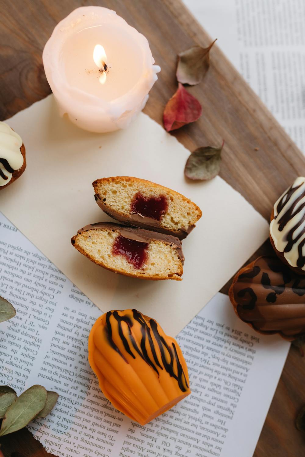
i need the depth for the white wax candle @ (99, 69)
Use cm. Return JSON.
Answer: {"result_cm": 32.9}
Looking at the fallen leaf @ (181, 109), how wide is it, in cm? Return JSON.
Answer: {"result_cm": 2.3}
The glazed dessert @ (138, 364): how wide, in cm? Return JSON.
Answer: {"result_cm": 5.4}
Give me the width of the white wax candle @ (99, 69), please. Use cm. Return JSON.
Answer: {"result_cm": 6.5}
